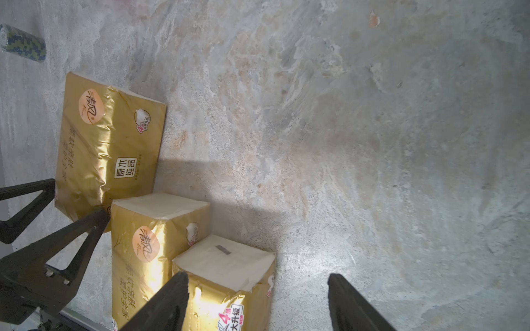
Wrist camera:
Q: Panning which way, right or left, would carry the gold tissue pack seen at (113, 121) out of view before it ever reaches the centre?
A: right
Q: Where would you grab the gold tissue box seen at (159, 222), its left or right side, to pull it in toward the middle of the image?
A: right
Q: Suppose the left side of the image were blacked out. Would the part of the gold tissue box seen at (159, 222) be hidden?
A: yes
